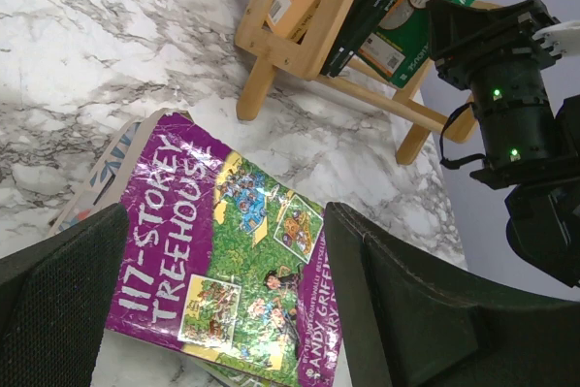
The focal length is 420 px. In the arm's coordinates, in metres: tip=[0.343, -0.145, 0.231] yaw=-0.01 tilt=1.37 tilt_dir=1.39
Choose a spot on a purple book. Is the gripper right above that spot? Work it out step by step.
Purple book: at (222, 295)
Going straight down, the gripper lands at: (40, 284)
Gap right in the picture ≈ 0.079 m
Gap up in the picture ≈ -0.013 m
Picture right, in the arm's axes = (cos(yaw), sin(yaw)) = (cos(-0.01), sin(-0.01)) = (1.000, -0.010)
Picture up, in the arm's axes = (-sin(yaw), cos(yaw)) = (0.010, 1.000)
Move = gap right × picture right + gap up × picture up = 0.079 × (1.000, -0.010) + (-0.013) × (0.010, 1.000) = (0.079, -0.014) m
Target = tip + move = (0.343, -0.145) + (0.079, -0.014) = (0.422, -0.159) m
Length of the move = √(0.079² + (-0.014)²) = 0.080 m
Lined up (within 0.02 m)? 0.080 ≥ 0.02, so no
